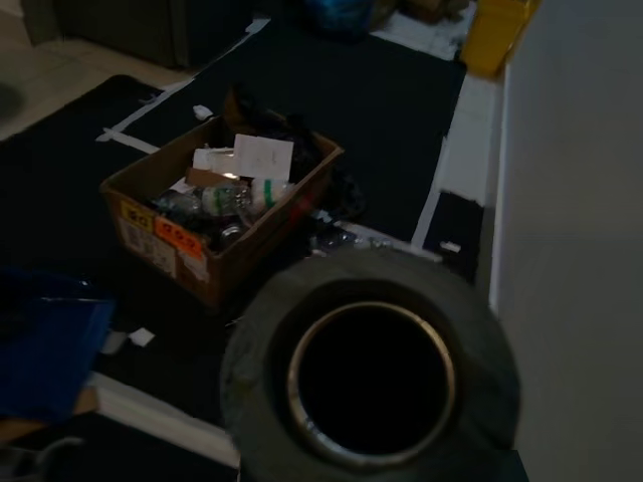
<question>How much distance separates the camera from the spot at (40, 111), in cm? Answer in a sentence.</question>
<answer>The estimated depth of the spot at (40, 111) from the camera is 102.1 cm.</answer>
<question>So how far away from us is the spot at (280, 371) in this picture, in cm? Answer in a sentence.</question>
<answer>The spot at (280, 371) lies at roughly 14.3 cm from the camera.</answer>
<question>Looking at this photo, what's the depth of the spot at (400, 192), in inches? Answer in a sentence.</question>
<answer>The estimated depth of the spot at (400, 192) from the camera is 41.1 in.</answer>
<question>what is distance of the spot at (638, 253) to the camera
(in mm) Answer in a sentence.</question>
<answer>The z-distance from the camera to the spot at (638, 253) is 492 mm.</answer>
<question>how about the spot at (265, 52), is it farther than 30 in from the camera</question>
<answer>Yes.</answer>
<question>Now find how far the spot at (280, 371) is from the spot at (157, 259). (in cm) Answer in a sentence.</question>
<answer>The spot at (157, 259) and the spot at (280, 371) sit about 65.9 cm from each other.</answer>
